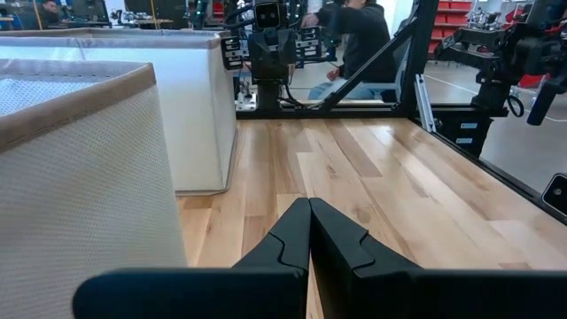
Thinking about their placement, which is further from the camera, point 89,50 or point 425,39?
point 425,39

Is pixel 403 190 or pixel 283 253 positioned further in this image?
pixel 403 190

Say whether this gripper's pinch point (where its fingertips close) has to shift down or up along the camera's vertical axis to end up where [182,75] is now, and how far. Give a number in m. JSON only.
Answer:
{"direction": "up", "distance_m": 0.120}

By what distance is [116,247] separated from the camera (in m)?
0.124

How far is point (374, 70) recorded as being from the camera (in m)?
0.698

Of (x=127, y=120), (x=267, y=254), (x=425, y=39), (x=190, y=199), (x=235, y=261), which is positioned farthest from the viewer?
(x=425, y=39)

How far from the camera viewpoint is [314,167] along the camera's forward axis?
0.494m

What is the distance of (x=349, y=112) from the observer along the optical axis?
73.1 centimetres

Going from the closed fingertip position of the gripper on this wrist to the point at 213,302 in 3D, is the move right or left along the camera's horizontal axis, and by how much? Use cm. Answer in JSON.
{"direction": "left", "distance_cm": 1.9}

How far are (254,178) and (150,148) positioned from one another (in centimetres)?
30.9

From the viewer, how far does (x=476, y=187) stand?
17.19 inches

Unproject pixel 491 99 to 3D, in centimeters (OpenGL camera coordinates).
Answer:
(55.0, 16.7, -76.0)

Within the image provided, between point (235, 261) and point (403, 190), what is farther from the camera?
point (403, 190)

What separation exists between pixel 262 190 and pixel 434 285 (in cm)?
39.2

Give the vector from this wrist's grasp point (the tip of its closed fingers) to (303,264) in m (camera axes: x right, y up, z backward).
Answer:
(-0.006, -0.002, 0.050)

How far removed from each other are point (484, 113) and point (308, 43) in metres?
0.549

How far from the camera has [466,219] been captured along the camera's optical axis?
0.364 meters

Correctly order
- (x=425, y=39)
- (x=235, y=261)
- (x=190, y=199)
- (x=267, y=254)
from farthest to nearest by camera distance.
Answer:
1. (x=425, y=39)
2. (x=190, y=199)
3. (x=235, y=261)
4. (x=267, y=254)

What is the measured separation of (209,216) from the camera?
0.363 meters

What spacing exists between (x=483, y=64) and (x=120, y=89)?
2.847ft

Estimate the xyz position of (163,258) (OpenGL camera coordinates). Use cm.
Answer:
(-7.1, -5.6, -16.7)

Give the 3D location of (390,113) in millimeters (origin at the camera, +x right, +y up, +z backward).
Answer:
(270, 124, -739)

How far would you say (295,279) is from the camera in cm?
3.4

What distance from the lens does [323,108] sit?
725 millimetres

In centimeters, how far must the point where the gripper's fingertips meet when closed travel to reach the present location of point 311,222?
2.5

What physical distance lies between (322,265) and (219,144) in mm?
325

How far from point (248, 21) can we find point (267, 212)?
33.8 cm
